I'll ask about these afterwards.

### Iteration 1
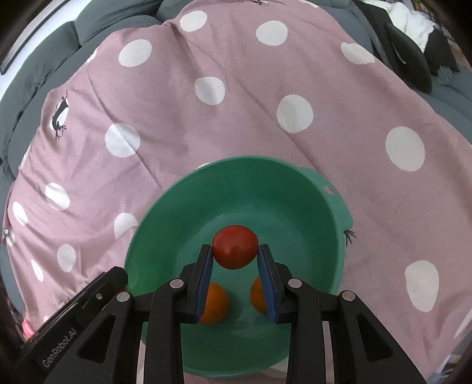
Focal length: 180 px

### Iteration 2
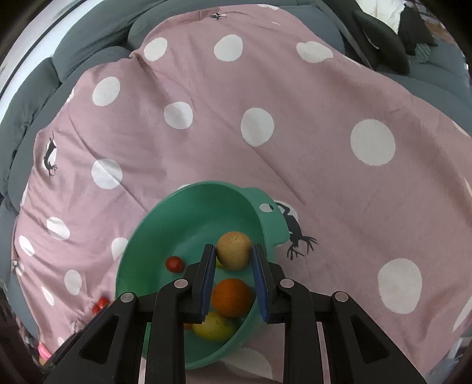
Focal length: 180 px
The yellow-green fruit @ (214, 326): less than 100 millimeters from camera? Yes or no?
No.
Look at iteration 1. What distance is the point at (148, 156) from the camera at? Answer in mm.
303 millimeters.
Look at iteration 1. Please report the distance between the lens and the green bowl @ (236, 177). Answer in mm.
207 millimeters.
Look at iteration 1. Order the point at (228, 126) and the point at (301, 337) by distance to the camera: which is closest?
The point at (301, 337).
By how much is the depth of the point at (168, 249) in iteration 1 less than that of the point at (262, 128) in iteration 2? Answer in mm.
68 millimeters.
